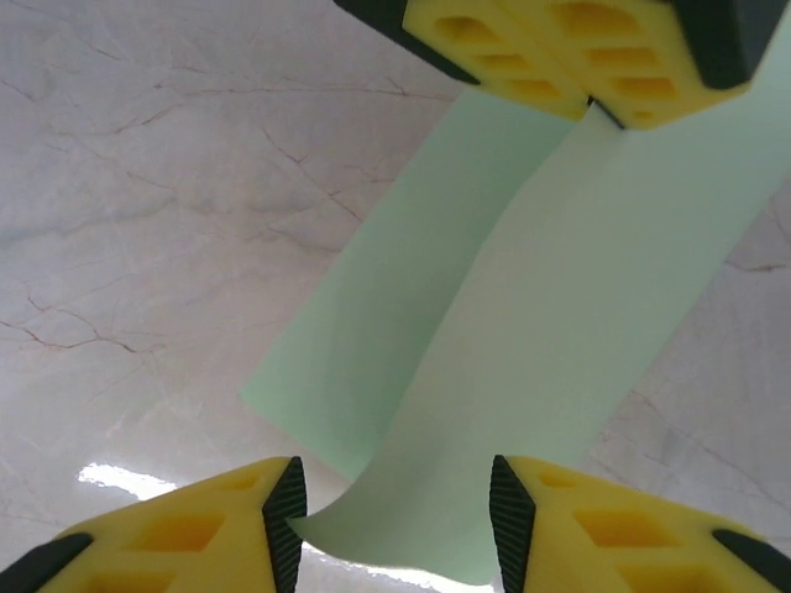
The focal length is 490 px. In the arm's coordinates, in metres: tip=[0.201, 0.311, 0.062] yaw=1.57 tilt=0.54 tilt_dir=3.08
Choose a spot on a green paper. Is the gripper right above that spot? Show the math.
Green paper: at (330, 382)
Spot straight below the gripper: (391, 430)
Error right in the picture: about -0.018 m
Error up in the picture: about 0.015 m
Picture right, in the arm's axes = (cos(yaw), sin(yaw)) = (cos(1.57), sin(1.57)) = (0.001, 1.000)
Picture up, in the arm's axes = (-sin(yaw), cos(yaw)) = (-1.000, 0.001)
Move = error right * picture right + error up * picture up = -0.018 * (0.001, 1.000) + 0.015 * (-1.000, 0.001) = (-0.015, -0.018) m
Target = tip + move = (0.201, 0.311) + (-0.015, -0.018) = (0.186, 0.293) m
Distance to move = sqrt((-0.015)^2 + (-0.018)^2) = 0.023 m
Lined up (within 0.02 m)? 0.023 >= 0.02, so no
